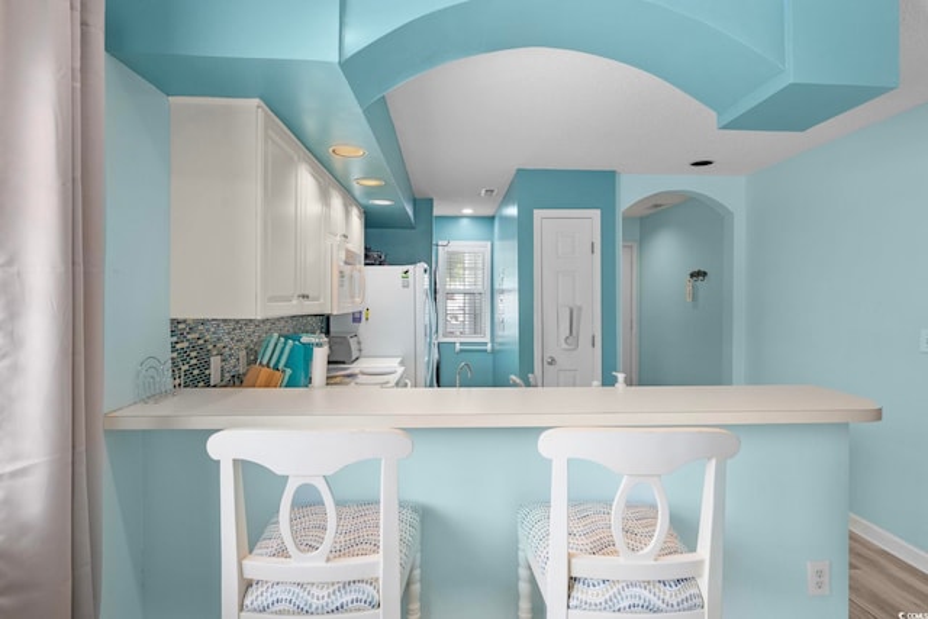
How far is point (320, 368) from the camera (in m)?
2.064
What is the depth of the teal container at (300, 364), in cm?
252.5
